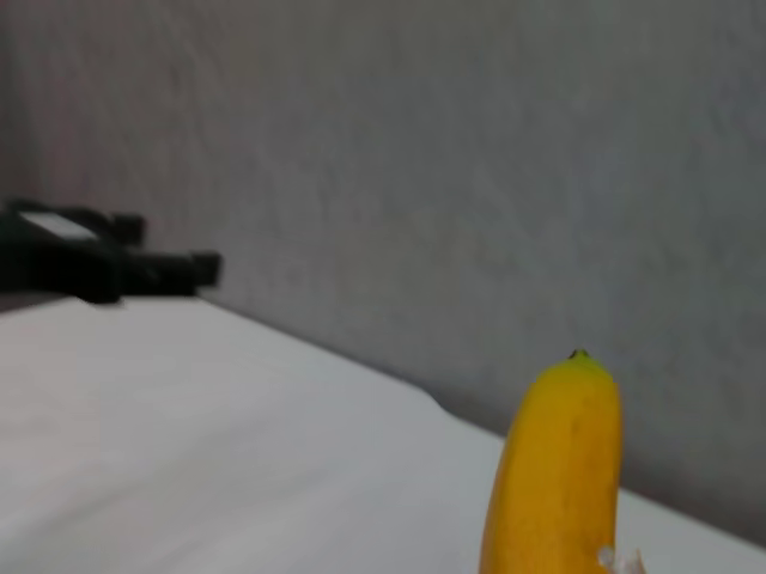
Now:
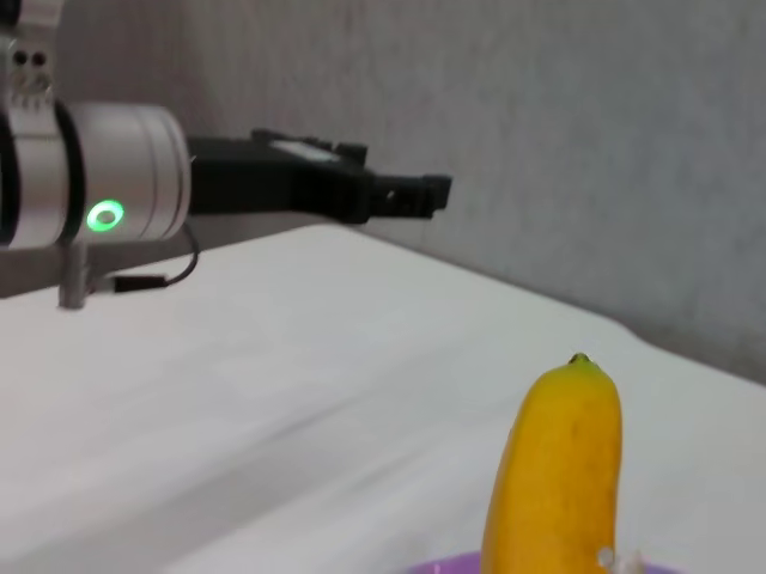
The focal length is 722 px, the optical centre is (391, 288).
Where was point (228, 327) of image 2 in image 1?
[15, 396]
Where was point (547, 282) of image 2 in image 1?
[364, 350]
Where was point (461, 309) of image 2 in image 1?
[277, 376]
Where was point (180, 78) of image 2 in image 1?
[2, 124]
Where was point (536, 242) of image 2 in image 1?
[354, 310]
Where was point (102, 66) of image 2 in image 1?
out of view
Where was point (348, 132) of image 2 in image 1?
[176, 191]
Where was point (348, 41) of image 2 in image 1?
[177, 102]
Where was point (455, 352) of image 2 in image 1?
[262, 422]
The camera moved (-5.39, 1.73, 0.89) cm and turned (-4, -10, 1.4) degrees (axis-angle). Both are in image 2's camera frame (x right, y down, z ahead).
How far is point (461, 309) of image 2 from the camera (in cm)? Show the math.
Match in image 1: (277, 376)
Lens distortion: small
With the camera's turn undone = (277, 376) rotated by (4, 10, -1.4) degrees = (406, 326)
Parallax in x = 406 - 461 = -55 px
Pixels from centre = 406 - 391 = 15 px
Depth = (focal length * move right - pixels from centre * move ahead) / parallax = (722 * (-5.39) - 15 * 0.89) / (-55) = (-3891.58 - 13.35) / (-55) = -3904.93 / (-55) = 71.0 cm
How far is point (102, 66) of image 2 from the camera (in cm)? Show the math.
Match in image 1: out of view, so can't triangulate
Depth ≈ 110.1 cm
